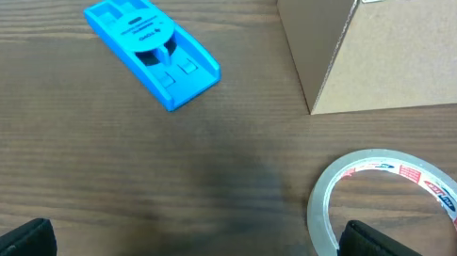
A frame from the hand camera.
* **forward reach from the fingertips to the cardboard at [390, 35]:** 100 mm
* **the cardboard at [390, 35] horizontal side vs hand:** right
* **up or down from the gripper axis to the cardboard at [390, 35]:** up
